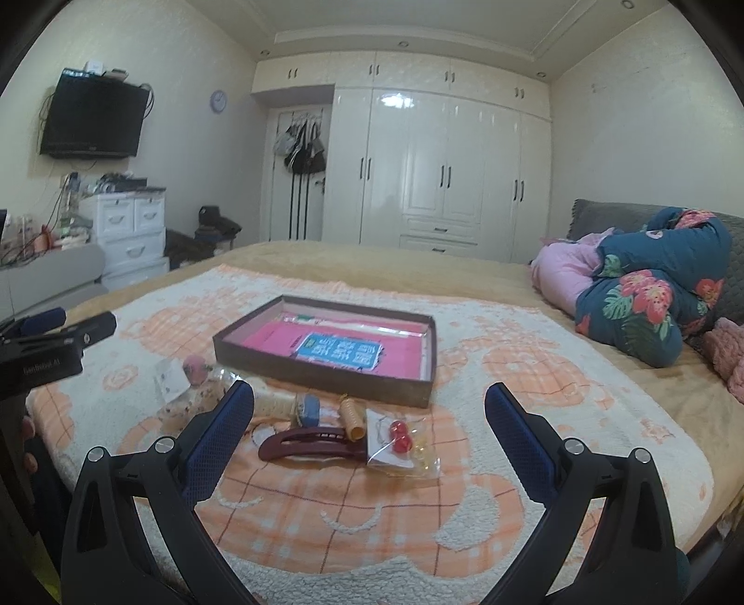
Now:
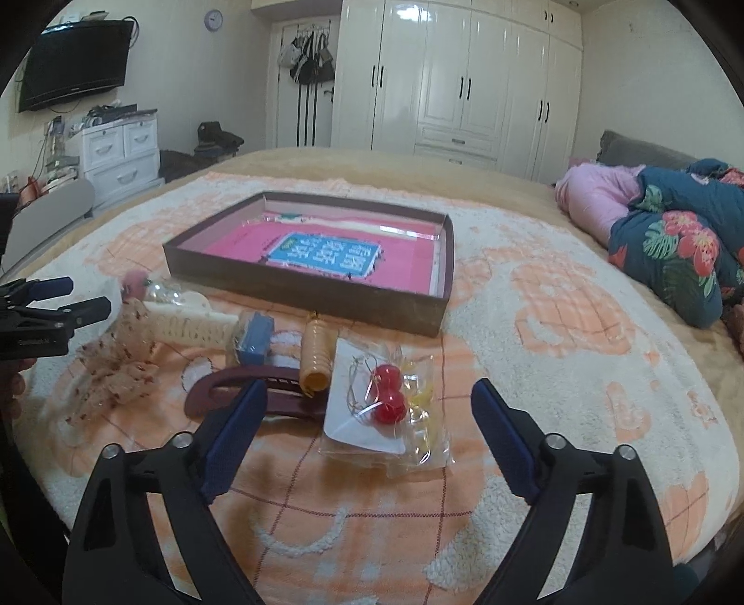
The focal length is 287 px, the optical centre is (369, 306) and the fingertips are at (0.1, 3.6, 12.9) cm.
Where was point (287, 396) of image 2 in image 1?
[335, 444]
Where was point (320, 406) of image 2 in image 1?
[360, 447]
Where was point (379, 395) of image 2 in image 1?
[396, 437]
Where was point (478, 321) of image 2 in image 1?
[456, 395]
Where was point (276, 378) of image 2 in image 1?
[327, 434]
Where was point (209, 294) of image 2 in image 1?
[261, 380]
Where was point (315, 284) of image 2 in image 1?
[339, 374]
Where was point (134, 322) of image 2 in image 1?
[220, 396]
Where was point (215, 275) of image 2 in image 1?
[261, 365]
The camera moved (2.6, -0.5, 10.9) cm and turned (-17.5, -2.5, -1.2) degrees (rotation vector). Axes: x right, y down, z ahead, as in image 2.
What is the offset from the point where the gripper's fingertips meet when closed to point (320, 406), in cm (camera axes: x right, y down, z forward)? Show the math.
Same point in image 1: (360, 447)
Lens distortion: too large to triangulate
Estimated depth ≈ 14.7 cm
Right of the camera ≈ -2.6 cm
Down from the camera ≈ 5.4 cm
Offset = (right, down, depth) − fingertips = (-2.6, 5.4, 14.7) − (0.1, 3.6, 12.9) = (-2.7, 1.8, 1.8) cm
Would closing now pinch that exact spot? no
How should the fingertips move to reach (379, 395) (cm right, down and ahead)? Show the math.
Same point in image 1: (396, 437)
Lens distortion: too large to triangulate
Estimated depth ≈ 13.4 cm
Right of the camera = (x − centre x) × depth ÷ focal length = (379 − 369) × 13.4 ÷ 287 = 0.5 cm
Down from the camera = (y − centre y) × depth ÷ focal length = (395 − 306) × 13.4 ÷ 287 = 4.2 cm
Offset = (right, down, depth) − fingertips = (0.5, 4.2, 13.4) − (0.1, 3.6, 12.9) = (0.4, 0.6, 0.5) cm
Would closing now pinch that exact spot? yes
